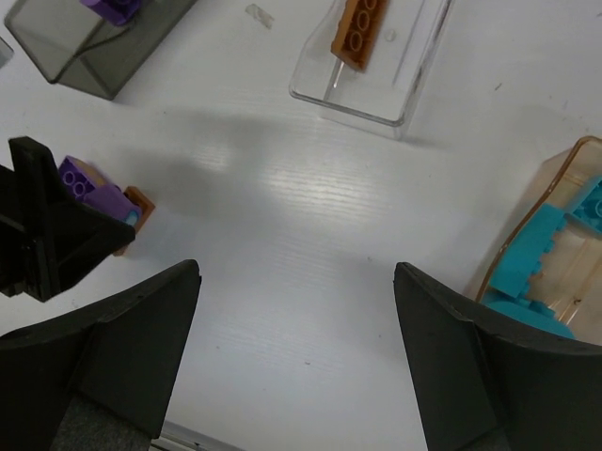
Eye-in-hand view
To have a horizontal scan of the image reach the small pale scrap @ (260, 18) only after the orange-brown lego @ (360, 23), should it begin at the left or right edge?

right

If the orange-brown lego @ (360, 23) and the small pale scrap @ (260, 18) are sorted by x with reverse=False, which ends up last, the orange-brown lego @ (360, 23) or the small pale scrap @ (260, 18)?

the orange-brown lego

